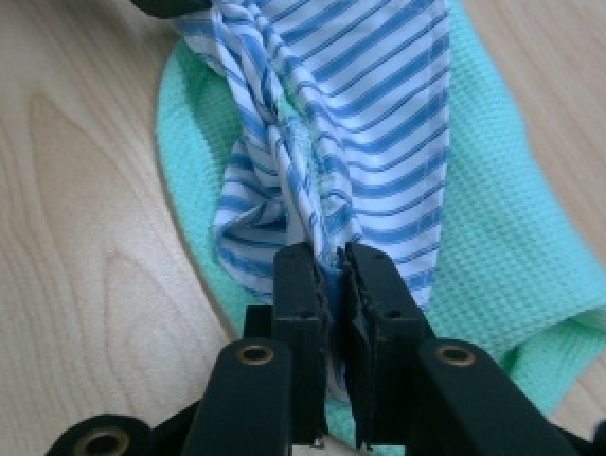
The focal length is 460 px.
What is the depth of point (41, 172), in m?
0.127
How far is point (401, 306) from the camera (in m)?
0.077
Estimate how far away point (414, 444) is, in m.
0.074
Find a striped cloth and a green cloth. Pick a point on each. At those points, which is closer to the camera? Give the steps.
Striped cloth: at (331, 64), depth ≈ 14.1 cm
Green cloth: at (526, 300), depth ≈ 11.9 cm
Compare the depths: 11.9 < 14.1
Closer: green cloth
